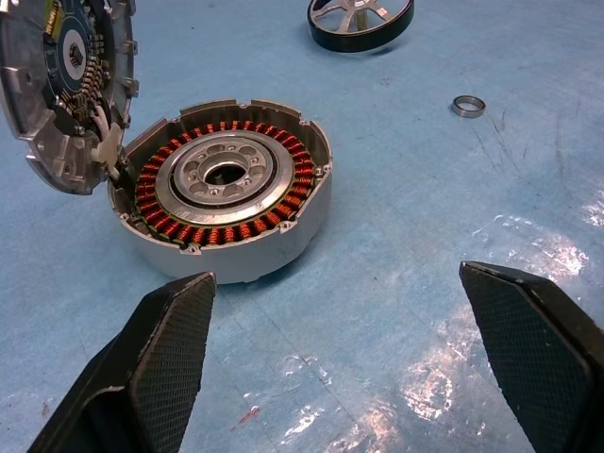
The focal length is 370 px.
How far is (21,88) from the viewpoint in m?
0.088

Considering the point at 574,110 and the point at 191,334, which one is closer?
the point at 191,334

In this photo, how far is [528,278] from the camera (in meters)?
0.079

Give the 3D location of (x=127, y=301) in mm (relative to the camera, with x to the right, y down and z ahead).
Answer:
(-71, 30, 151)

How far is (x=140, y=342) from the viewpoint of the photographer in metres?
0.067

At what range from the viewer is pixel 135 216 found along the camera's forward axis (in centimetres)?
14.6

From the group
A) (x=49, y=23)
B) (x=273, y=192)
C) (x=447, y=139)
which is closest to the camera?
(x=49, y=23)

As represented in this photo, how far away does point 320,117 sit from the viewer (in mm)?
225

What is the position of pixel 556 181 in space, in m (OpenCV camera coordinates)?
(0.130, -0.024, 0.188)

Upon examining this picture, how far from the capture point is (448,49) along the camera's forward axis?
271 mm

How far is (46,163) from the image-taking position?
4.00 inches

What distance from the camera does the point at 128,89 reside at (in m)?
0.159

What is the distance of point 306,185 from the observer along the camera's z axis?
0.496 feet

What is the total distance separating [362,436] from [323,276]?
61 mm

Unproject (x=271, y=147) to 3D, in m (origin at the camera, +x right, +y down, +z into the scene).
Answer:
(-0.013, -0.036, 0.164)

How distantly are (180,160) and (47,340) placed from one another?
0.088 metres

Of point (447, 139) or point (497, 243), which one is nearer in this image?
point (497, 243)

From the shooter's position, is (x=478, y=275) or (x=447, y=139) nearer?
(x=478, y=275)

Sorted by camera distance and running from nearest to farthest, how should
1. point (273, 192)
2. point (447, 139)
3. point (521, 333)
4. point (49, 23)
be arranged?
point (521, 333) < point (49, 23) < point (273, 192) < point (447, 139)

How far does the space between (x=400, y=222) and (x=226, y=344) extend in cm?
9.4

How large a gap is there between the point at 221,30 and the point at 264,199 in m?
0.226

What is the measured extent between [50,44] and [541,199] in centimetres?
20.8

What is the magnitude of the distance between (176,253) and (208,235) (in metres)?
0.015
